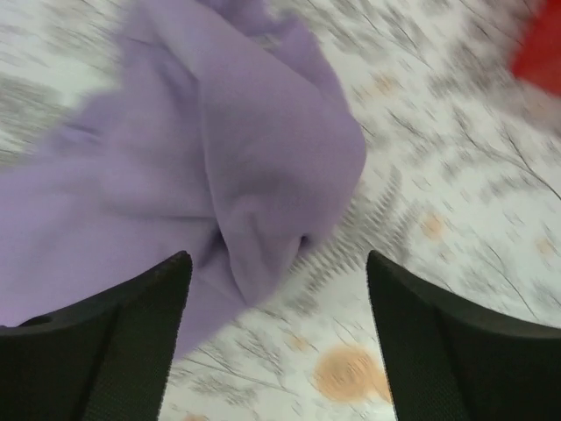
- Measure the straight-line distance from the cloth at (219, 175) to the surface at (66, 385). Tell me briefly.
- Around 0.146 meters.
